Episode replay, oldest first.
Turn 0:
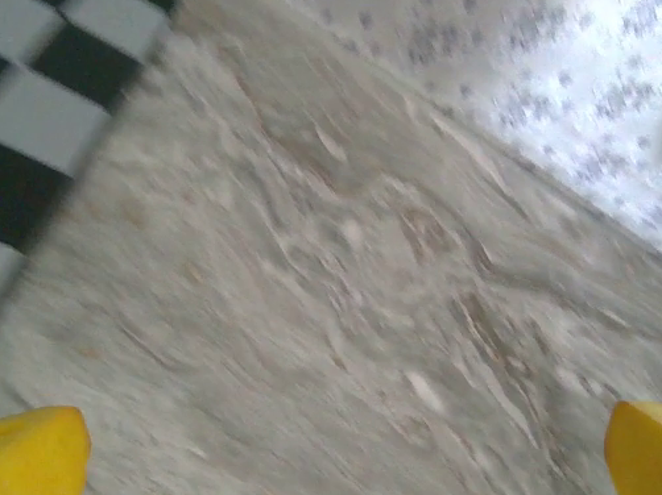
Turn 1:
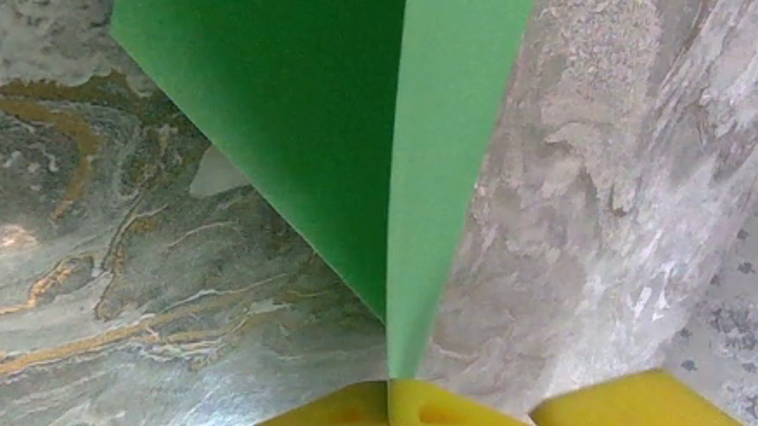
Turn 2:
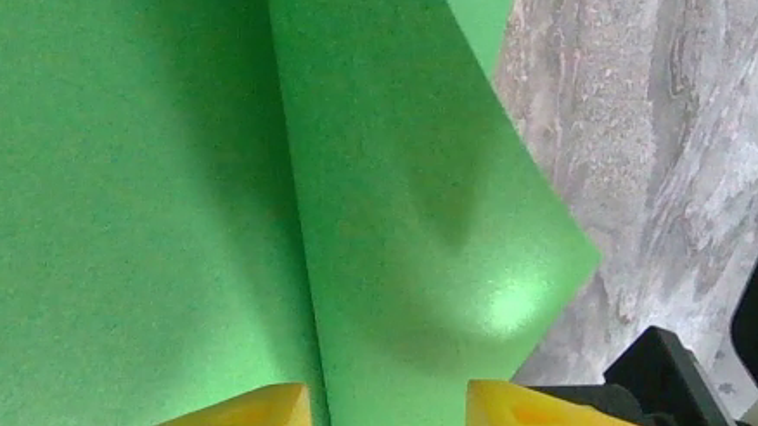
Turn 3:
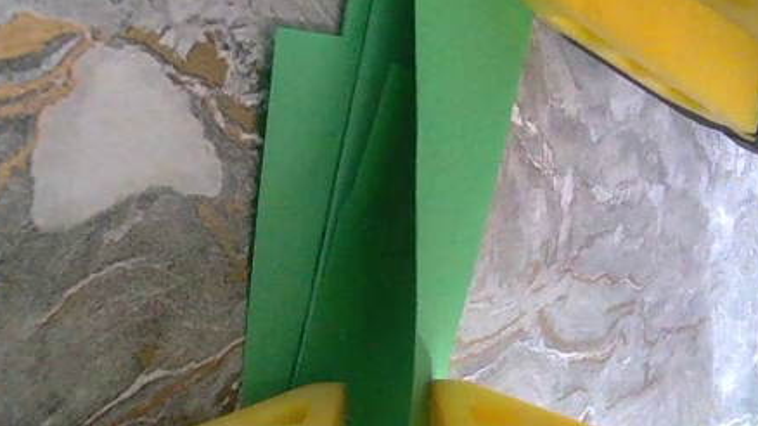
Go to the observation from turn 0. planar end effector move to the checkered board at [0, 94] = 14.3 cm to the left, then 3.4 cm up
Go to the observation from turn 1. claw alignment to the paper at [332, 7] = 0.6 cm to the left, then 5.6 cm up
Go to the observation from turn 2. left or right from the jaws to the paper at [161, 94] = Left
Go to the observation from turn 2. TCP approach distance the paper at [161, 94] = 0.8 cm
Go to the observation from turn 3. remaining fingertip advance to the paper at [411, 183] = 2.3 cm
